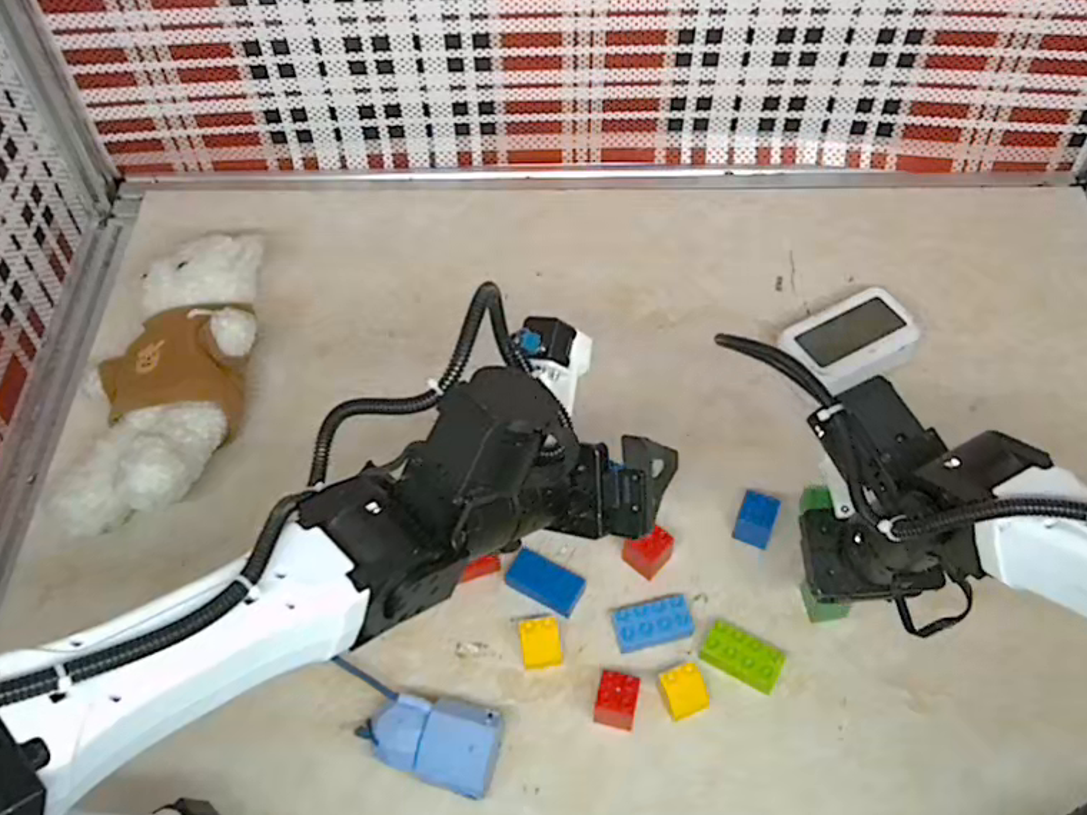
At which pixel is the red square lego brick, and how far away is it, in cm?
(618, 698), 81.9 cm
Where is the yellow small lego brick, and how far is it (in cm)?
(682, 688), 84.8 cm
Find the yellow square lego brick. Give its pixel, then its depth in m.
(541, 641), 0.867 m
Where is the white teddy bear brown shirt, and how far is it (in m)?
(170, 399), 0.948 m
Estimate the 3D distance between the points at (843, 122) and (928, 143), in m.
0.107
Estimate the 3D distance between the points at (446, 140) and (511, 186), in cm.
9.5
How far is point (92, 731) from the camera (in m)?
0.443
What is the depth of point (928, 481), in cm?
63.2
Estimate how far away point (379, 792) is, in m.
0.807
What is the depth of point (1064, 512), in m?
0.563
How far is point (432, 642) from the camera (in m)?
0.892
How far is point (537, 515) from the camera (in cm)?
68.0
